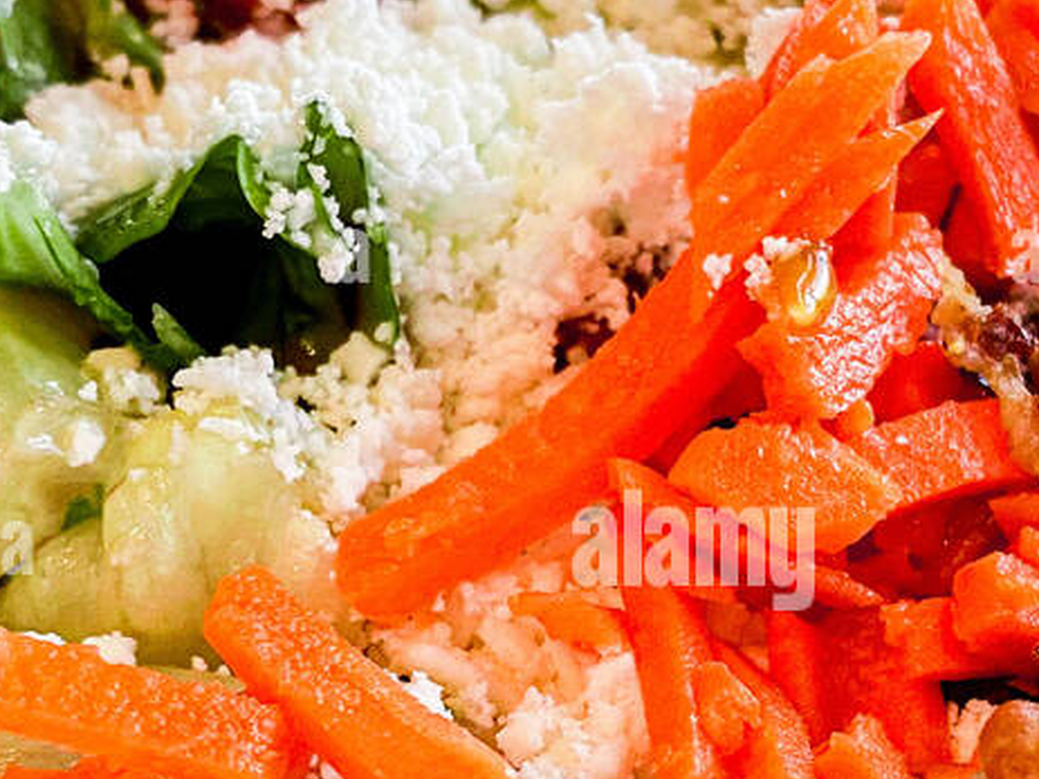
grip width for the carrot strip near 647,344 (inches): 0.3
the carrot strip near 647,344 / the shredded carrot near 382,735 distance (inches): 1.2
